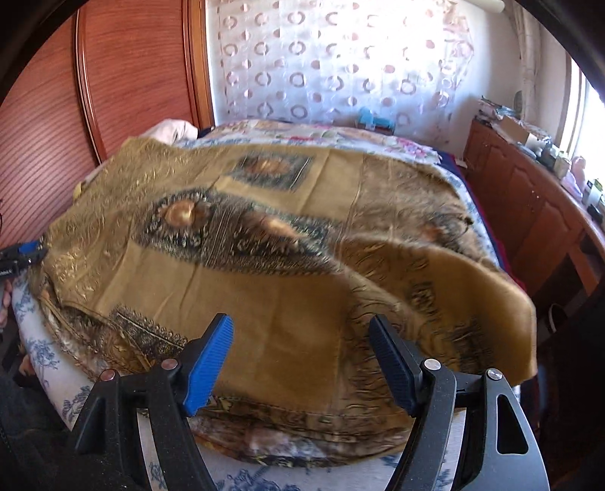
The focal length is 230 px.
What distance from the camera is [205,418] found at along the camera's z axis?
0.101m

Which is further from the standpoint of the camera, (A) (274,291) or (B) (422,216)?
(B) (422,216)

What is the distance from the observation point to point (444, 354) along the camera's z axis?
0.361 ft

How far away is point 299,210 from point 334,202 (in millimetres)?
35

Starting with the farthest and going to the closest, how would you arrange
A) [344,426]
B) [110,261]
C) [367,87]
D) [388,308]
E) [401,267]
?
[367,87]
[110,261]
[401,267]
[388,308]
[344,426]

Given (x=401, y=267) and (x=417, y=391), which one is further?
(x=401, y=267)

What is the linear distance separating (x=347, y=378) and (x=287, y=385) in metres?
0.031

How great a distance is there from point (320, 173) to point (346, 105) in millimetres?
1796

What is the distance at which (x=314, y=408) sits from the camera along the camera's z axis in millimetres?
99

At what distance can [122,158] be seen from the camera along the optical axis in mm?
320

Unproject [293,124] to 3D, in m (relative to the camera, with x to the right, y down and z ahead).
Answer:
(-0.041, -0.805, 1.250)

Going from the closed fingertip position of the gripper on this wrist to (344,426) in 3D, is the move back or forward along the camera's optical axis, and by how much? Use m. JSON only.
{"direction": "back", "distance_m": 0.037}

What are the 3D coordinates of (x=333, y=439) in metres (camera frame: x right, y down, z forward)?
(0.016, 0.089, 0.089)

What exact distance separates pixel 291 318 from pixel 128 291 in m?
0.146

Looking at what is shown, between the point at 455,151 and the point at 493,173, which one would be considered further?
the point at 455,151

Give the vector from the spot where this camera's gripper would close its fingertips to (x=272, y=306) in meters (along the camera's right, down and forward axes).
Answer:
(-0.018, -0.006, 0.014)

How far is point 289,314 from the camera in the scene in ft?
0.453

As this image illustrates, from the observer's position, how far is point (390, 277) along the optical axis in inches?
5.87

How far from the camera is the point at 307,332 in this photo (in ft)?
0.424

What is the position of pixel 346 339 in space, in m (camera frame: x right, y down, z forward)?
(0.025, 0.045, 0.123)

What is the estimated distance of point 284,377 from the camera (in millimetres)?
113

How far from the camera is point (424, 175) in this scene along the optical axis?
0.257 metres

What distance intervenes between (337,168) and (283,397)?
0.815 ft

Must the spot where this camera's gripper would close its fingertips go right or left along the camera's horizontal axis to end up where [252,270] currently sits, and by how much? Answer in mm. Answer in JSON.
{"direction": "left", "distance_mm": 35}

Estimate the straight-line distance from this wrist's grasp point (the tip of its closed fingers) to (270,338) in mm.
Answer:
22

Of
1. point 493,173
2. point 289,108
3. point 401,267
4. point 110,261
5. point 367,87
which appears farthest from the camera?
point 289,108

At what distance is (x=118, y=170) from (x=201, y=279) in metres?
0.344
